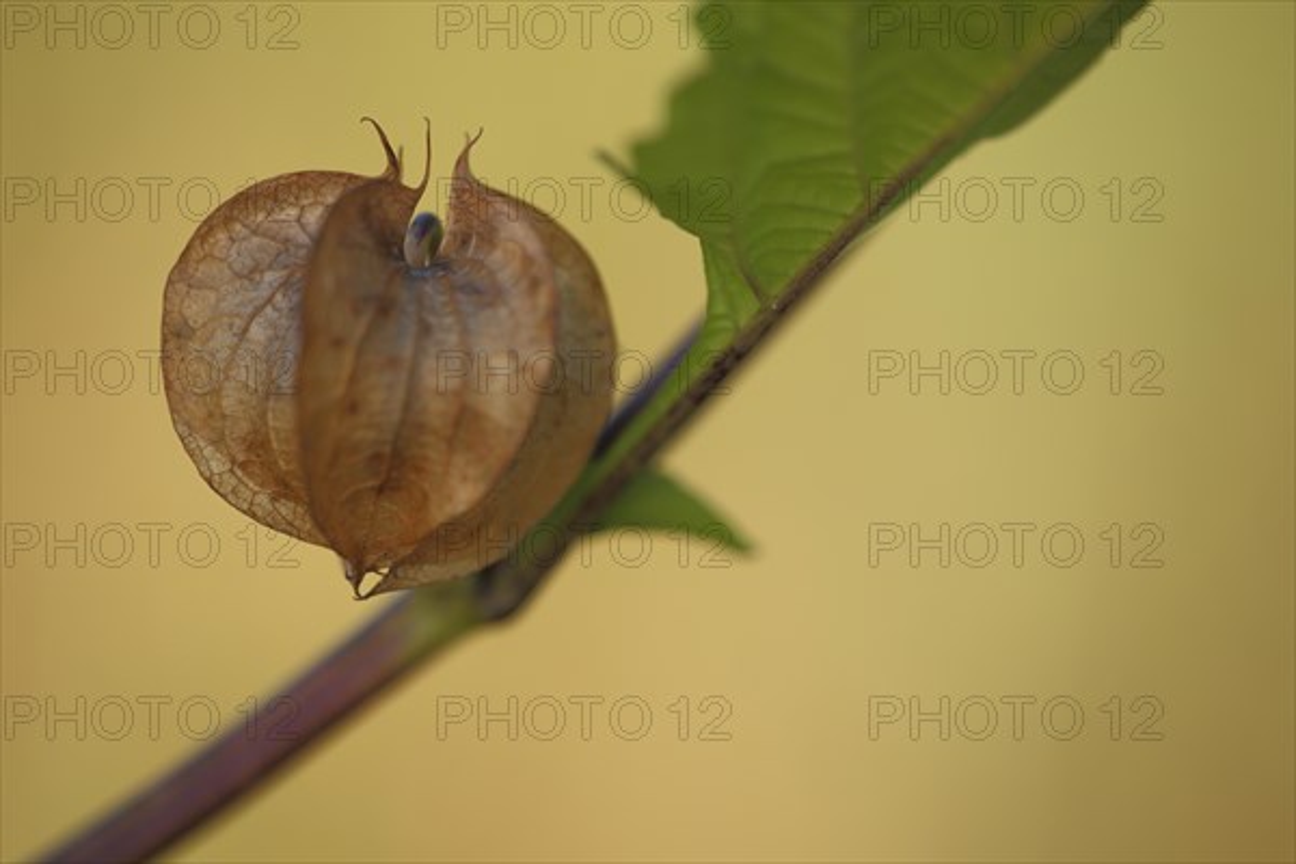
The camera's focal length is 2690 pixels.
Please report the distance between the lens and the green leaf seen at (x=668, y=510).
[A] 18 cm
[B] 7 cm
[C] 12 cm
Answer:
[A] 18 cm
Straight-line distance, the spot at (x=536, y=435) to the green leaf seen at (x=668, y=510) in centimeters? Roughly is fine.
Answer:
2 cm
Camera-to-dried papery husk seen at (x=387, y=368) range?
[A] 17 cm
[B] 9 cm
[C] 5 cm
Answer:
[A] 17 cm
How far does the spot at (x=767, y=292) sit from the dried papery husk seen at (x=387, y=368) in centimeters? Roughly is fine.
Answer:
3 cm
Need depth of the spot at (x=260, y=277) from the camera.
[A] 5 cm
[B] 17 cm
[C] 9 cm
[D] 2 cm
Answer:
[B] 17 cm
